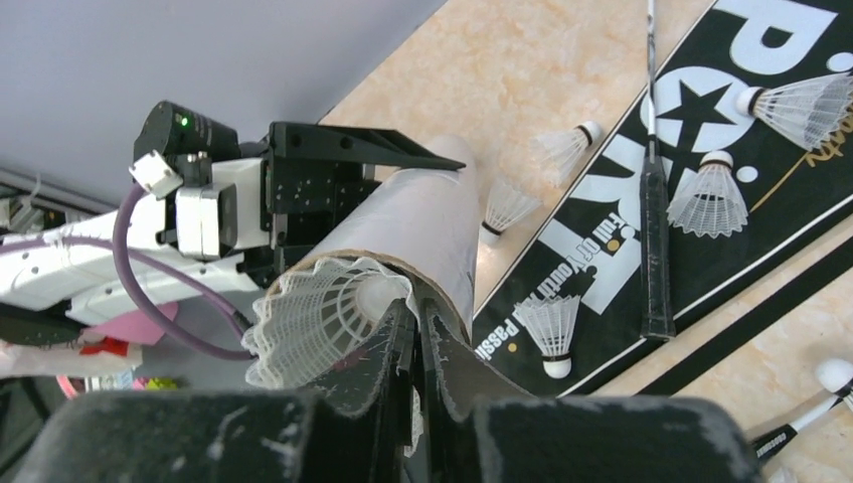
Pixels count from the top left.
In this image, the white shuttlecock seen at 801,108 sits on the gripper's right.
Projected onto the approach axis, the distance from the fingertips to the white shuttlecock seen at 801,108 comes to 0.241 m.
